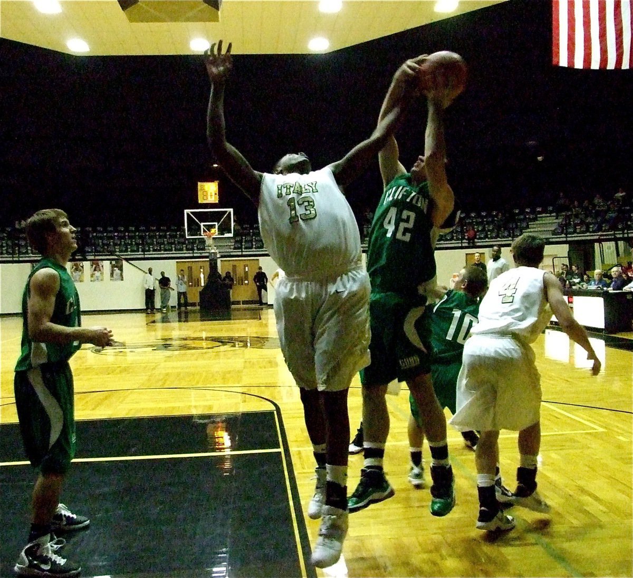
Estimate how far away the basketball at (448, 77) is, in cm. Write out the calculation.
Opposite edges: (428, 55), (459, 94)
Real size ≈ 22.0 cm
Size in pixels = sqrt((459 - 428)^2 + (94 - 55)^2) = 50 px
Focal length ≈ 570 px
Depth = focal length * real size / size in pixels = 570 * 22.0 / 50 = 250.8 cm
